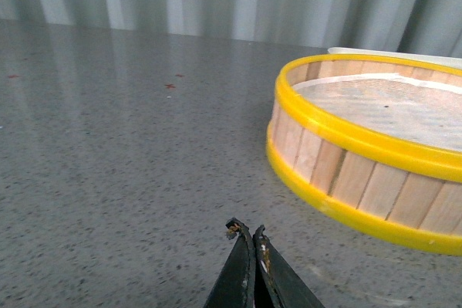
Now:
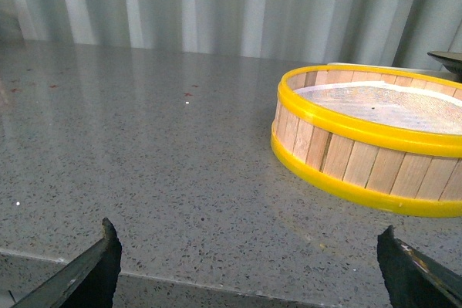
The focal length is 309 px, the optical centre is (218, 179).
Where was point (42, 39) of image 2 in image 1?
[9, 18]
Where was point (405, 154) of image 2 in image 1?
[444, 182]
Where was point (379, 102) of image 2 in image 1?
[392, 98]
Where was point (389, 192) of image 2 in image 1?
[417, 226]
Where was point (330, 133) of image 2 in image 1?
[344, 150]
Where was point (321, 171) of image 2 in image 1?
[330, 195]
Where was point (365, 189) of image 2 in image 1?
[387, 221]
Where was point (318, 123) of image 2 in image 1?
[327, 136]
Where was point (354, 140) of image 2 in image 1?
[376, 162]
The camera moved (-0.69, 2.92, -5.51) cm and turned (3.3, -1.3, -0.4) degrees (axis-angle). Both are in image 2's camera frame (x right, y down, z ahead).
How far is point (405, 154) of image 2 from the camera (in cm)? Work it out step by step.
In image 1: (444, 182)
Lens distortion: small
Corrected for the turn = (444, 182) rotated by (-3.3, 1.3, 0.4) degrees = (455, 202)
Disparity in x = 455 - 405 = 50 px
Pixels from centre = 455 - 218 = 237 px
Depth = (focal length * move right - pixels from centre * move ahead) / disparity = (309 * (-0.69) - 237 * (-5.51)) / 50 = (-213.21 - (-1305.87)) / 50 = 1092.66 / 50 = 21.9 cm
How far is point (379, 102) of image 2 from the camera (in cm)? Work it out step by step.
In image 1: (392, 98)
Lens distortion: small
Corrected for the turn = (392, 98) rotated by (-3.3, 1.3, 0.4) degrees = (399, 117)
Disparity in x = 399 - 379 = 20 px
Pixels from centre = 399 - 218 = 181 px
Depth = (focal length * move right - pixels from centre * move ahead) / disparity = (309 * (-0.69) - 181 * (-5.51)) / 20 = (-213.21 - (-997.31)) / 20 = 784.1 / 20 = 39.2 cm
